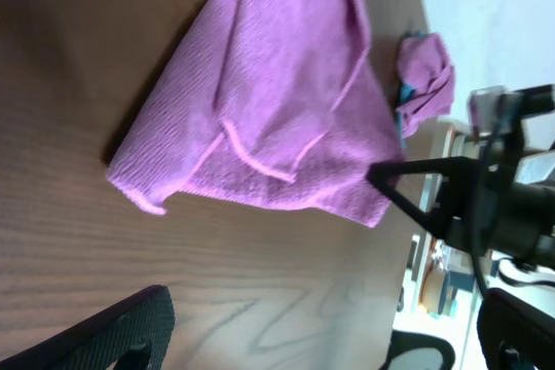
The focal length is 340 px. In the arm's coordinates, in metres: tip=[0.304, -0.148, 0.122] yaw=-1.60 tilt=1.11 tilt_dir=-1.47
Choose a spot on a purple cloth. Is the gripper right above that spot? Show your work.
Purple cloth: at (261, 133)
Where the gripper would land: (52, 210)
Error right in the image ≈ 0.128 m
Error up in the image ≈ 0.018 m
Image right, in the arm's axes = (cos(yaw), sin(yaw)) = (cos(-1.60), sin(-1.60)) = (-0.029, -1.000)
Image up, in the arm's axes = (-sin(yaw), cos(yaw)) = (1.000, -0.029)
Move = error right × image right + error up × image up = 0.128 × (-0.029, -1.000) + 0.018 × (1.000, -0.029) = (0.014, -0.129) m
New position = tip + move = (0.304, -0.148) + (0.014, -0.129) = (0.318, -0.277) m
Distance to move = √(0.014² + (-0.129)²) = 0.130 m
Lined up (within 0.02 m)? 0.130 ≥ 0.02, so no
